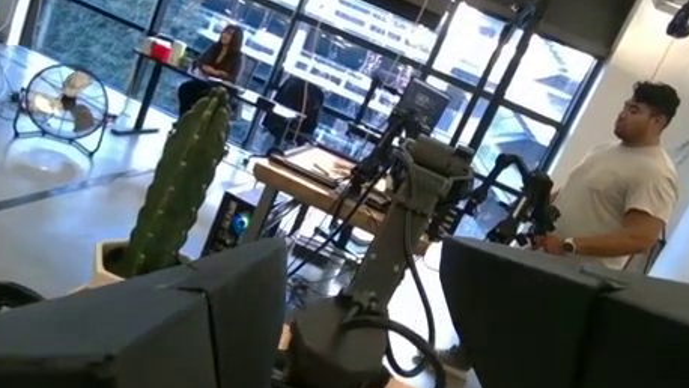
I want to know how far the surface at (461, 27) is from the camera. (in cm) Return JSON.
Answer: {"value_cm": 441}
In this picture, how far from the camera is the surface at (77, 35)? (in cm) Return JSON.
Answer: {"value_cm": 469}
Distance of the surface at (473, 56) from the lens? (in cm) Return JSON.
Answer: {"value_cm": 444}
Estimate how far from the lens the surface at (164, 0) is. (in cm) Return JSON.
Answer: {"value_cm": 457}
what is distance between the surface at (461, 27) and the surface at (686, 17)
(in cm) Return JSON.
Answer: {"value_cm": 171}
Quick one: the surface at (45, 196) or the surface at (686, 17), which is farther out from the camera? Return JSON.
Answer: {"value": "surface at (686, 17)"}
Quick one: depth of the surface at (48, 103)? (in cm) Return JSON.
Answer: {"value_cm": 349}
